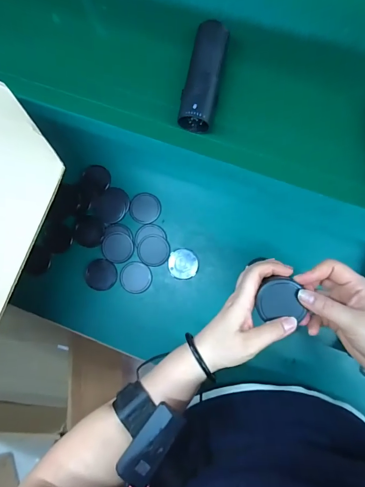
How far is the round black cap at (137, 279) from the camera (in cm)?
51.1
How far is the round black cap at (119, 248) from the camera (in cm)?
51.6
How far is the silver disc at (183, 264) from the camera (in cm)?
51.0
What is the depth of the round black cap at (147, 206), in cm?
52.3
